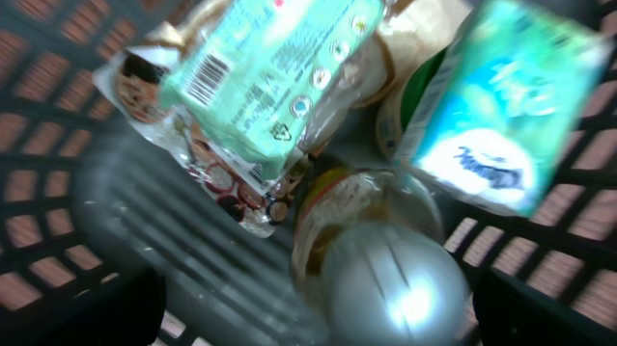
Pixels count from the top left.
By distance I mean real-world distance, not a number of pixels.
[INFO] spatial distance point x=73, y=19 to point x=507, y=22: 190 mm.
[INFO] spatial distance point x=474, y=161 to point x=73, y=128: 218 mm.
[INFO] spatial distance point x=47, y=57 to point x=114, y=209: 111 mm.
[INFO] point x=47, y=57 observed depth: 149 mm.
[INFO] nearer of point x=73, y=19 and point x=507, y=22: Point x=507, y=22.
